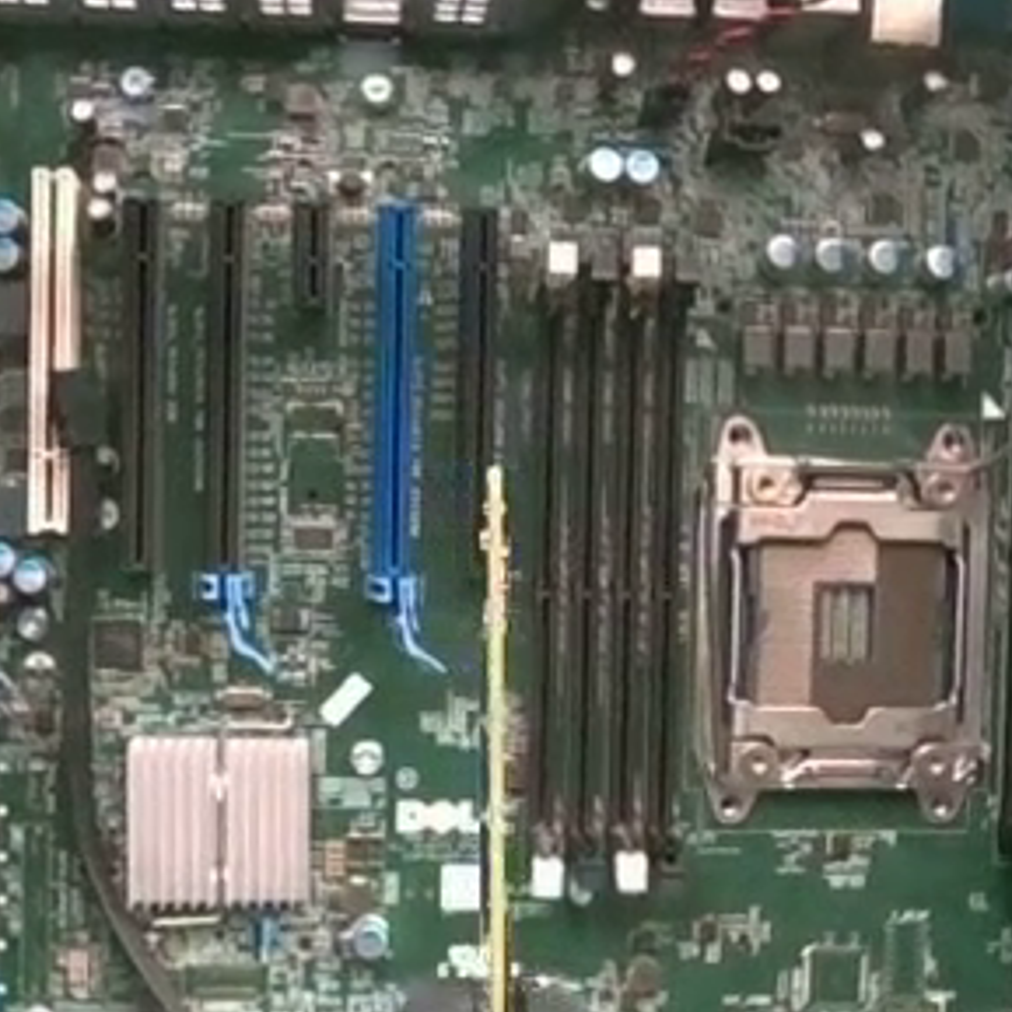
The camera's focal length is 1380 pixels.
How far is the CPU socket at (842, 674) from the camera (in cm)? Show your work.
True span ≈ 8.4 cm
Endpoints: (842, 463), (842, 789)
Span in pixels = 789 - 463 = 326 px
Depth = focal length · true span / span in pixels = 1380 · 8.4 / 326 = 35.6 cm
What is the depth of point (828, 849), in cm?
35.9
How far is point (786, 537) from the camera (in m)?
0.349
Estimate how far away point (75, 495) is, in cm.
32.7
